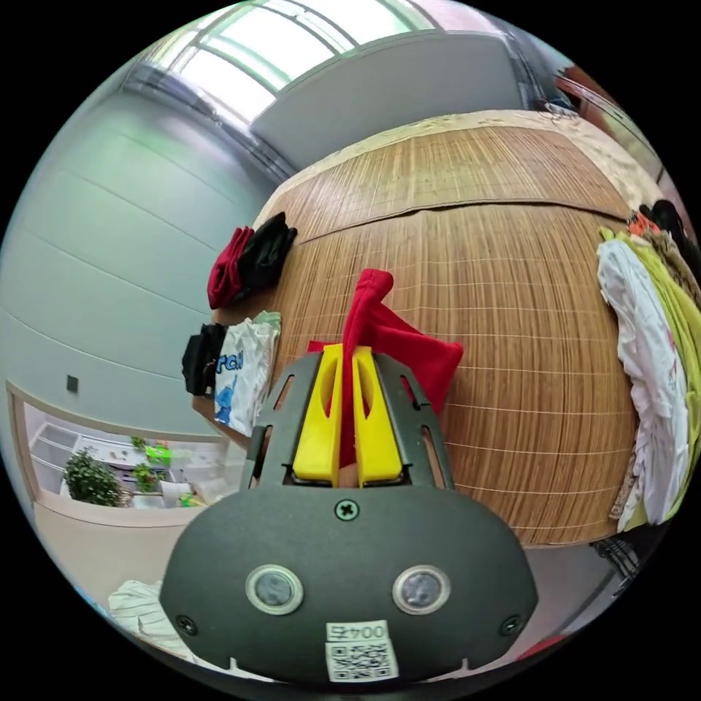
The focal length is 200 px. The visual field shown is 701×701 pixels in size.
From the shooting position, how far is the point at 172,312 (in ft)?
3.882

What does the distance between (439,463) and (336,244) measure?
67.3 centimetres

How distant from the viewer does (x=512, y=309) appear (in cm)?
30.5

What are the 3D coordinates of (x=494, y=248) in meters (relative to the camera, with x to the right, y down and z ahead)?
(0.310, -0.233, 0.343)

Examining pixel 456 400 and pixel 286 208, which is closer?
pixel 456 400

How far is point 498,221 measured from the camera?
0.346 meters

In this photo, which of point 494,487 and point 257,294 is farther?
point 257,294

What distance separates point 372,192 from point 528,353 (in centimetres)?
70.6

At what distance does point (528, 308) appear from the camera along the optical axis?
28.9cm

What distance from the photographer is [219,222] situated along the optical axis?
1379 millimetres

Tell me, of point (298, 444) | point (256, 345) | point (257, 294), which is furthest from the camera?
point (257, 294)

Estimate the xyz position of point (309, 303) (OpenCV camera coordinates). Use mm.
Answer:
(-128, -157, 587)

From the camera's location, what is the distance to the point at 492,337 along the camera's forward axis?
1.041 ft

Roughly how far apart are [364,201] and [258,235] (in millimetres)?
402

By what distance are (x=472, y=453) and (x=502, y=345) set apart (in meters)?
0.196

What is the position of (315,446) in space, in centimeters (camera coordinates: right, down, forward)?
(-1.3, 3.2, 6.7)

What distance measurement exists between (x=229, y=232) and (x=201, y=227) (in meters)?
0.287

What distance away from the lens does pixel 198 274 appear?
132.0cm

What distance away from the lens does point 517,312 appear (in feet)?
0.982

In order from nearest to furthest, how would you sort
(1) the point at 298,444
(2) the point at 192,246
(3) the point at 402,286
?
1. (1) the point at 298,444
2. (3) the point at 402,286
3. (2) the point at 192,246

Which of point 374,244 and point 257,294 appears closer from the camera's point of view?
point 374,244

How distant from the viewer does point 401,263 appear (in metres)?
0.457

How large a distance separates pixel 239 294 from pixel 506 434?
0.995m
